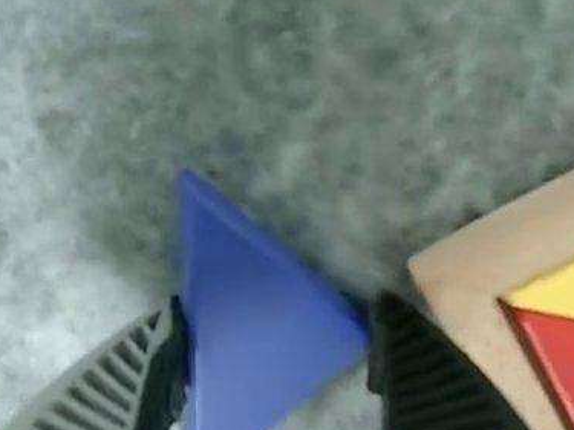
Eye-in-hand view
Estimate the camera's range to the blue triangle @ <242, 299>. About 4.8 inches
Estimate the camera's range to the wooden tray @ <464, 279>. About 4.6 inches
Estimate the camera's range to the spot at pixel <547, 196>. About 4.5 inches
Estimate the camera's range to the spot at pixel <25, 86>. About 4.5 inches
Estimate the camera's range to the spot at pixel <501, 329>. About 4.7 inches
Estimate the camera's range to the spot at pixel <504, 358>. About 4.8 inches
